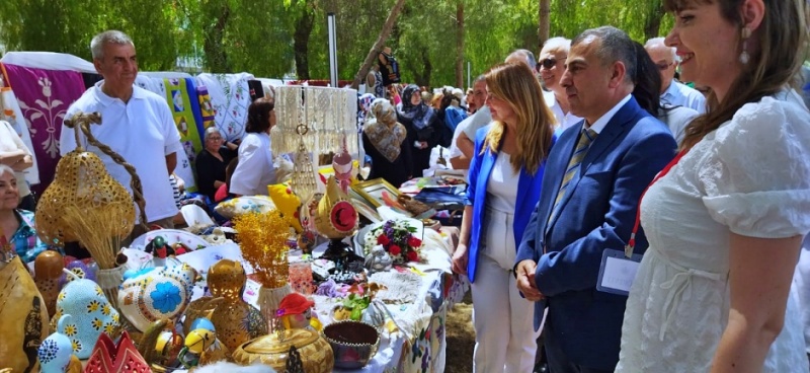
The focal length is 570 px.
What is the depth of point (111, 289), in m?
1.668
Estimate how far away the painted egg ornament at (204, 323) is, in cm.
150.2
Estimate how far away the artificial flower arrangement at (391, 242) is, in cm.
277.0
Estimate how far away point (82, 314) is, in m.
1.450
